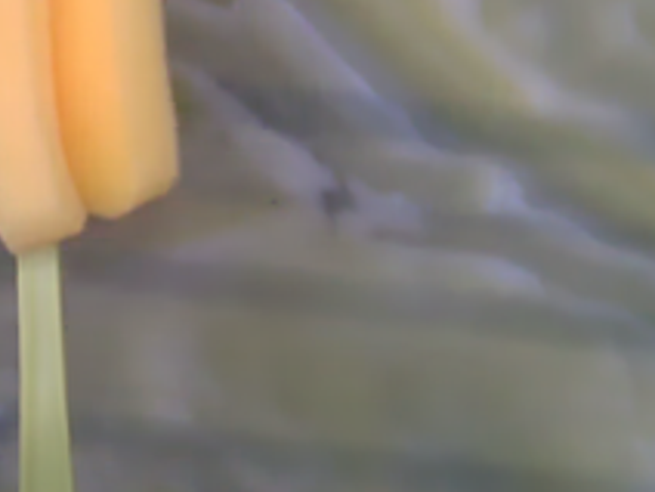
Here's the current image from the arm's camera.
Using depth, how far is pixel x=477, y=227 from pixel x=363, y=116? Just about 3.3 centimetres.
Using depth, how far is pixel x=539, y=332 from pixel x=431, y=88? Just about 5.8 centimetres.
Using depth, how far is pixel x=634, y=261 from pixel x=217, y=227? Just about 8.1 centimetres.
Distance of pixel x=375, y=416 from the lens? 30.3 centimetres from the camera.
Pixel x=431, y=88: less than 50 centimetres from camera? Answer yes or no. Yes.
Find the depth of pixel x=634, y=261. Roughly 29.0 centimetres from the viewpoint.
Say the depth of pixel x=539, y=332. 29.6 centimetres.
